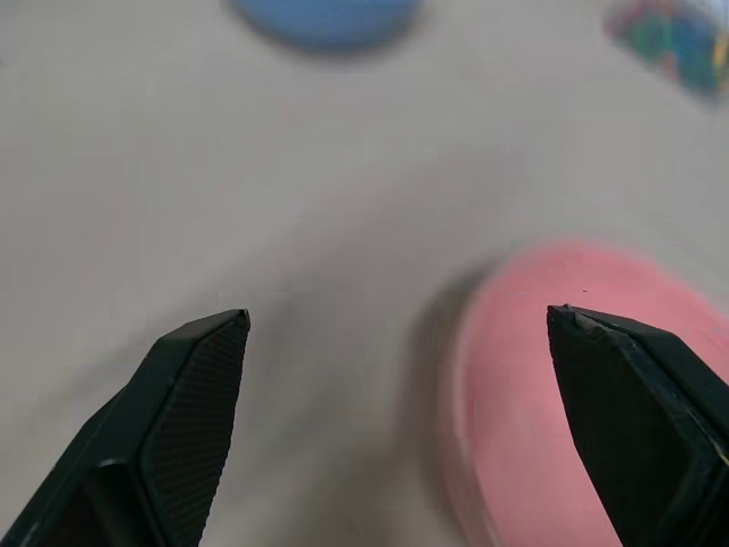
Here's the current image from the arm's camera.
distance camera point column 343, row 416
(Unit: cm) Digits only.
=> 17.1
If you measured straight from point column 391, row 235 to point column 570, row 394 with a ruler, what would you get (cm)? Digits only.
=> 14.2
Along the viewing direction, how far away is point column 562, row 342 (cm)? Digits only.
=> 9.5
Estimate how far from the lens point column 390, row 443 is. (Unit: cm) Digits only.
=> 17.0
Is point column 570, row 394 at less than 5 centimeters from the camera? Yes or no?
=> No.
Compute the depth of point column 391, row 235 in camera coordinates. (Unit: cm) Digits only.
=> 22.4
